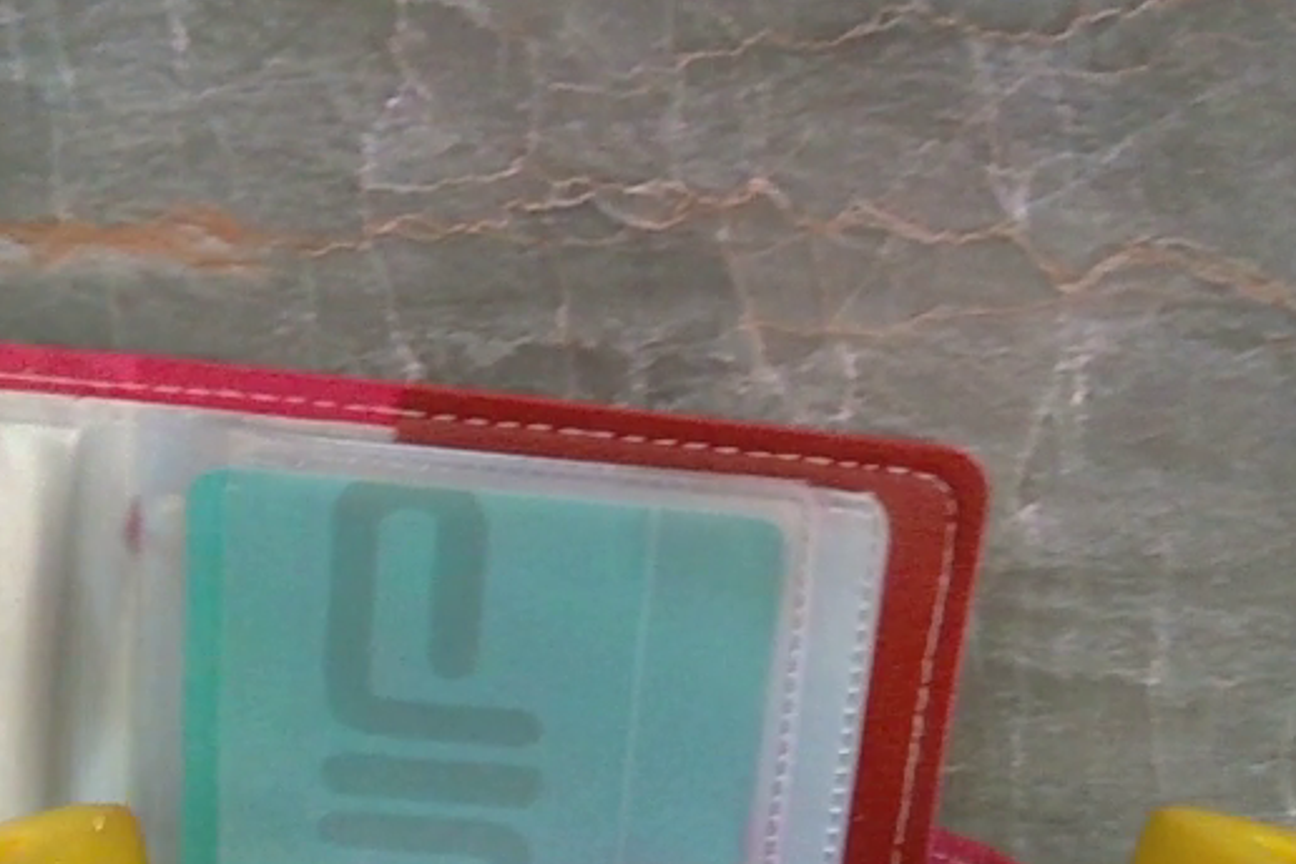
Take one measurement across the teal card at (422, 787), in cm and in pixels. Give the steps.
Actual span ≈ 5.6 cm
Edges: (185, 782), (757, 796)
Apparent span = √((757 - 185)² + (796 - 782)²) = 572 px
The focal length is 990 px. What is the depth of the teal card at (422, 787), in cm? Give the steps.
Distance = focal length × actual span / apparent span = 990 × 5.6 / 572 = 9.7 cm
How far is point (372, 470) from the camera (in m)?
0.091
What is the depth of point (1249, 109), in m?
0.097
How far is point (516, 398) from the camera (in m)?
0.094
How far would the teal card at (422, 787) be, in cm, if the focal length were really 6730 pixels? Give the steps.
Distance = focal length × actual span / apparent span = 6730 × 5.6 / 572 = 65.9 cm
